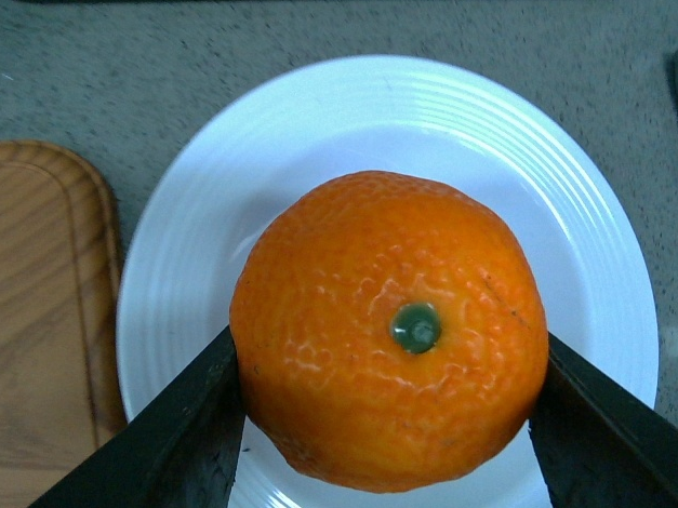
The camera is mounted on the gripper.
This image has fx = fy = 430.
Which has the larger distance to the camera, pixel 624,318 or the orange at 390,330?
It would be pixel 624,318.
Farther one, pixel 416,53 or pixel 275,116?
My answer is pixel 416,53.
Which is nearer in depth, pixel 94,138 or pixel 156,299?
Looks like pixel 156,299.
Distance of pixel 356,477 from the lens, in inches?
3.1 in.
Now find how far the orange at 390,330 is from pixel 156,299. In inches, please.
It's about 4.0 in.
